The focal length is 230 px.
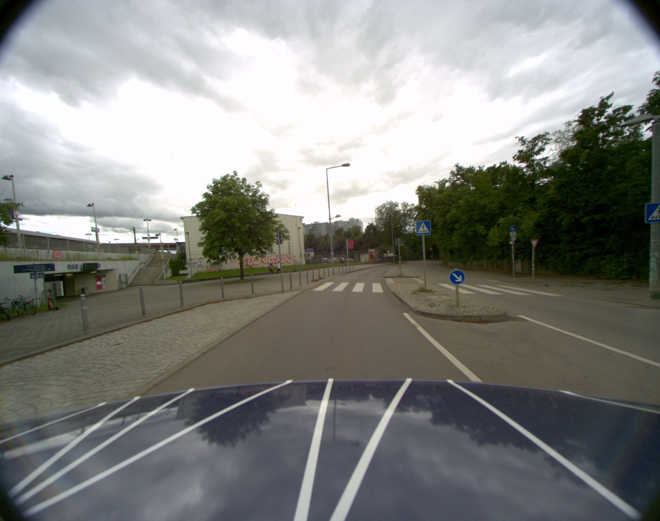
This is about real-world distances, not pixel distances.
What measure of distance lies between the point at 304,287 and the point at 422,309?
320 inches

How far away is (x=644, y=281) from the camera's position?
441 inches

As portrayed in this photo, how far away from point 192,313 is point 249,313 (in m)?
1.99

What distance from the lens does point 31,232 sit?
1258 inches

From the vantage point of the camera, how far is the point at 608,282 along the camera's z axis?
39.3 ft

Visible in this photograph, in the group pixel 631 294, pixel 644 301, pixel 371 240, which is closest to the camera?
pixel 644 301

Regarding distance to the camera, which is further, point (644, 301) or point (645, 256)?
point (645, 256)

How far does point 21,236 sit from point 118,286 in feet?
32.7

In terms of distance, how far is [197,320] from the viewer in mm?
6778

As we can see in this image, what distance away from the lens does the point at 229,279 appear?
27.9 metres

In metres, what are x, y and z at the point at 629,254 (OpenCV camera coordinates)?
(15.58, -0.48, 12.12)

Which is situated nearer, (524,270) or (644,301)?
(644,301)

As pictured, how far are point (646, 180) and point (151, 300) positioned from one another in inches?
1025

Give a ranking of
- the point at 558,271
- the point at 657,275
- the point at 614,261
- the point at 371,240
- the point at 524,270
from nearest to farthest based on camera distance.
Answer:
the point at 657,275, the point at 614,261, the point at 558,271, the point at 524,270, the point at 371,240

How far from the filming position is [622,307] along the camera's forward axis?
7.31 metres

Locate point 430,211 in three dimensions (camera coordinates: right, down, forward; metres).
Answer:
(16.20, -8.42, 37.72)

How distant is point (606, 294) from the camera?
9545 mm

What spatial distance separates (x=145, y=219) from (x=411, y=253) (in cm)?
5970

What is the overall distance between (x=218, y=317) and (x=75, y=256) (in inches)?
1071

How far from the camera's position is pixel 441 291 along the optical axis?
12.1 meters

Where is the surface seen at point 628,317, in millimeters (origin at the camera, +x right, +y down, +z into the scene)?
(7975, 1463, 6215)

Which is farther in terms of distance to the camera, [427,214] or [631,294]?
[427,214]

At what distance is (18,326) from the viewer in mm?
9454
